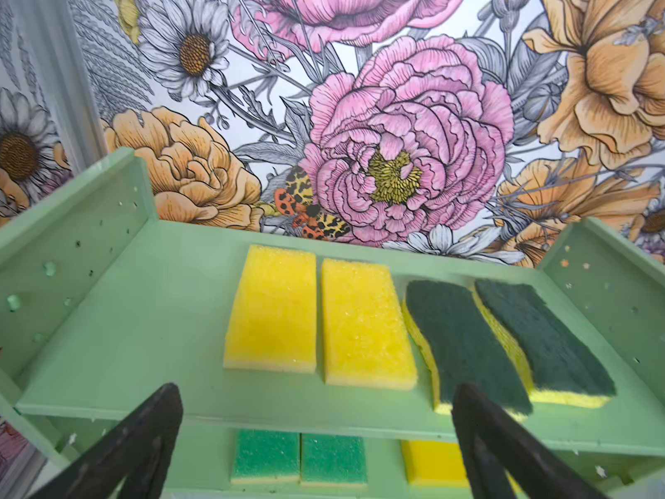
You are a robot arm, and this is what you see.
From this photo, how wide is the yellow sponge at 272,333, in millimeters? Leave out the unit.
68
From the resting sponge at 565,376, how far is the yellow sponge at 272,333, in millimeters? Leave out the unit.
232
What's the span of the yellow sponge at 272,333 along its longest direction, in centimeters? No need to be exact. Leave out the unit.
11
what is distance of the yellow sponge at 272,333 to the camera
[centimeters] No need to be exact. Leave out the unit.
21
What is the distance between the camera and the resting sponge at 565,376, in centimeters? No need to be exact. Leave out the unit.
22
